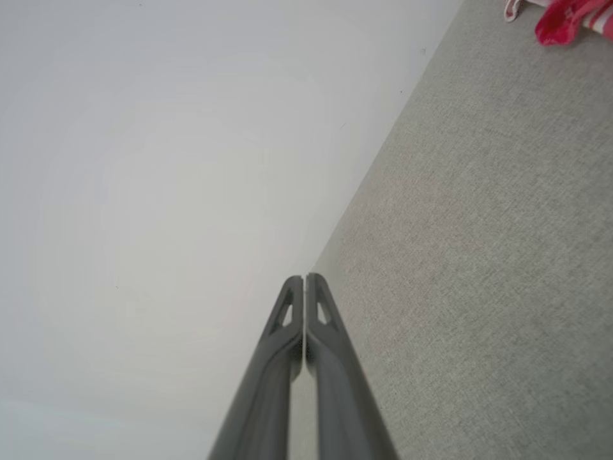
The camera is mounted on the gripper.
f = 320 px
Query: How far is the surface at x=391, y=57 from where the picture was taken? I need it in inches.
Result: roughly 19.9 inches
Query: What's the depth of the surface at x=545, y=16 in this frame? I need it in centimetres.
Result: roughly 17.7 centimetres
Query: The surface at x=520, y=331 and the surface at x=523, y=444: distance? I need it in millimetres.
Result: roughly 49 millimetres
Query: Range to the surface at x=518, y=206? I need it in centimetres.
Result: roughly 17.6 centimetres
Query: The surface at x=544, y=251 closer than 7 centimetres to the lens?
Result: no
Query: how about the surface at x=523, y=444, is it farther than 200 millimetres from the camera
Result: no
